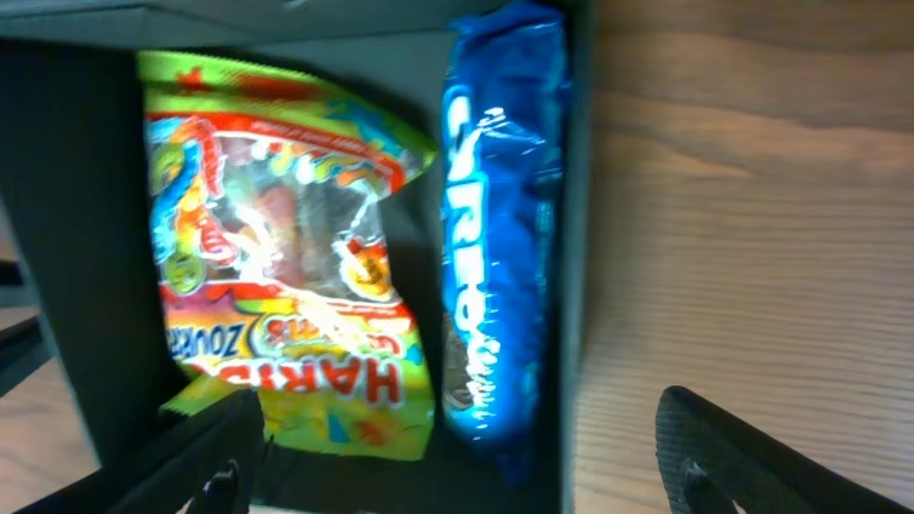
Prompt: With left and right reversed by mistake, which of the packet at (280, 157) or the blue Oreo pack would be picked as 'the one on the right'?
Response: the packet

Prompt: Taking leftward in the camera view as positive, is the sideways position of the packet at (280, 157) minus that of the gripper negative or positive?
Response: positive

